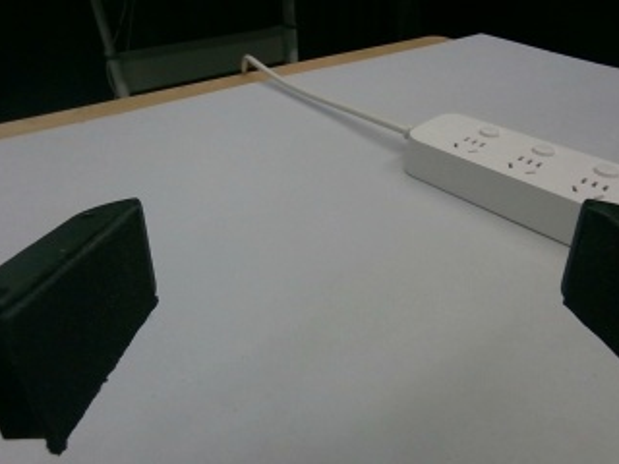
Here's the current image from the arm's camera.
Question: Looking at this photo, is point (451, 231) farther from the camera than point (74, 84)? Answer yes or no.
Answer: No.

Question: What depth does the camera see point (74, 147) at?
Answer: Approx. 15.6 in.

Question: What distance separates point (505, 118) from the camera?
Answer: Approx. 16.4 in.

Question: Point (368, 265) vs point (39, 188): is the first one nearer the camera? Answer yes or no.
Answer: Yes.

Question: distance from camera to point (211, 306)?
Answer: Approx. 9.1 in.

